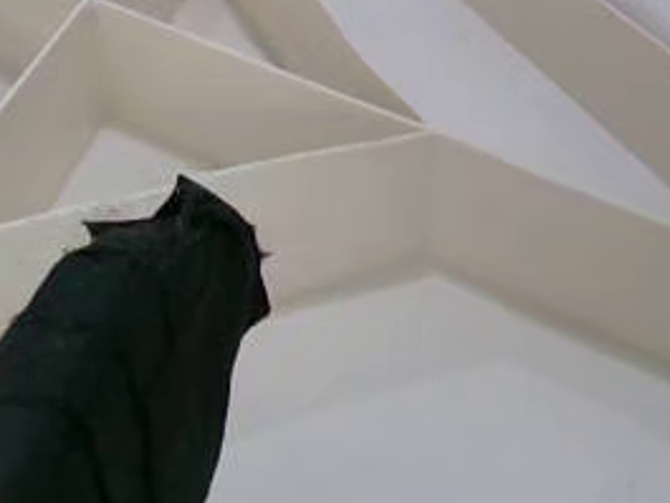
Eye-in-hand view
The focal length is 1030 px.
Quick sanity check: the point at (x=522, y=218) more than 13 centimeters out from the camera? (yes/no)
yes

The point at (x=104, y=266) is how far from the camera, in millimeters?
around 84 millimeters

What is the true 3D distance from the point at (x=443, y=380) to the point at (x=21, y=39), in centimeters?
around 15.3 centimeters

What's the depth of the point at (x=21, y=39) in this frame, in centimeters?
around 28.7 centimeters

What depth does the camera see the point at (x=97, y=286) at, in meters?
around 0.081 meters

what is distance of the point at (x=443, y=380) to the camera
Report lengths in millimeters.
around 210 millimeters

